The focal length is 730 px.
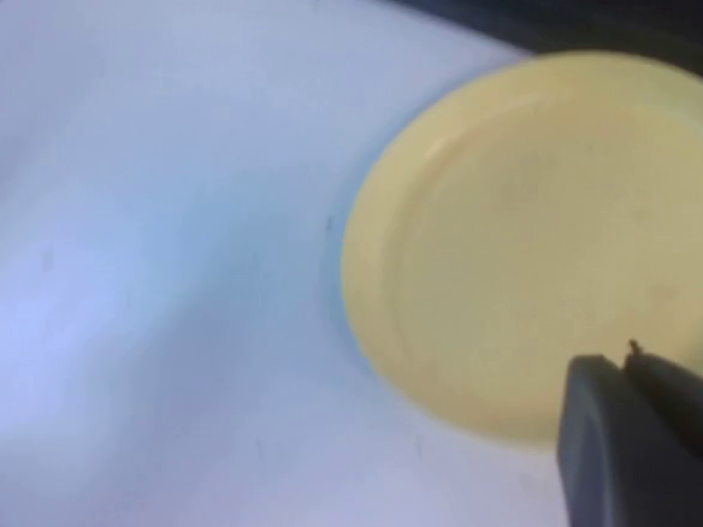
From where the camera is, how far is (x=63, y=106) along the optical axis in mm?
535

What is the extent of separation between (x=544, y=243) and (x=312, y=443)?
0.143m

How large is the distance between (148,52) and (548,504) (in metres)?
0.401

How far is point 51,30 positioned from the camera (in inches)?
23.04

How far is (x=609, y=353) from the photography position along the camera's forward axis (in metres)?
0.305

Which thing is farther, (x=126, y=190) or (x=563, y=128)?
(x=126, y=190)

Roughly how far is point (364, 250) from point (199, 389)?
11.4 cm

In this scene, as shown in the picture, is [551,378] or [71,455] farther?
[71,455]

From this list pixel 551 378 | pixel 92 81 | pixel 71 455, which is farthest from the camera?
pixel 92 81

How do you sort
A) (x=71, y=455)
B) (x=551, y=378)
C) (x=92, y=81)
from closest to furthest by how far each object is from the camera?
(x=551, y=378), (x=71, y=455), (x=92, y=81)

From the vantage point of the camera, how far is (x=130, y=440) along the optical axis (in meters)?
0.387

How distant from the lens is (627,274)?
1.033 ft

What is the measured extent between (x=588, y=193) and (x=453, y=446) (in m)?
0.131

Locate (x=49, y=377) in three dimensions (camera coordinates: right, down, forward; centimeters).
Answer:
(-17.9, 6.8, 43.0)

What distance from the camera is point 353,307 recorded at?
35.1 cm

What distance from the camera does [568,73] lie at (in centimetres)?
35.6

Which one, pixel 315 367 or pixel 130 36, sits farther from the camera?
pixel 130 36

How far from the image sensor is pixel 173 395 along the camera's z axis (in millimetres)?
387

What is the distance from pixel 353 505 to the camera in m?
0.323

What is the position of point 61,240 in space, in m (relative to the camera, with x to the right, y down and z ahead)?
(-0.190, -0.015, 0.476)

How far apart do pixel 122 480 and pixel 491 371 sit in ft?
0.660

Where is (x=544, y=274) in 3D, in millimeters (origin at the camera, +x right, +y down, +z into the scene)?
(87, 5, 330)
